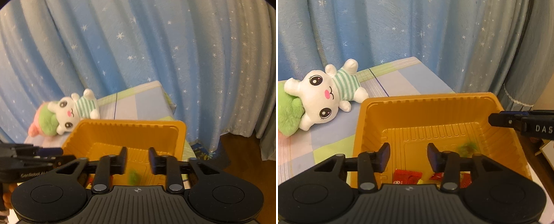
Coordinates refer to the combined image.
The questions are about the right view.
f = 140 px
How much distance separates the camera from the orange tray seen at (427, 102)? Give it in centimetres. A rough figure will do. approx. 26 centimetres
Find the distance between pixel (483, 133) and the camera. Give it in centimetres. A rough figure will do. approx. 28 centimetres
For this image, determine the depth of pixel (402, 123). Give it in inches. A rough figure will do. approx. 11 inches
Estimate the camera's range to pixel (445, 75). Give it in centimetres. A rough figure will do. approx. 81 centimetres
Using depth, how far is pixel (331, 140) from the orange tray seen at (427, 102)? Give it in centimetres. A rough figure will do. approx. 22 centimetres
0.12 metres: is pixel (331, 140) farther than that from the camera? yes
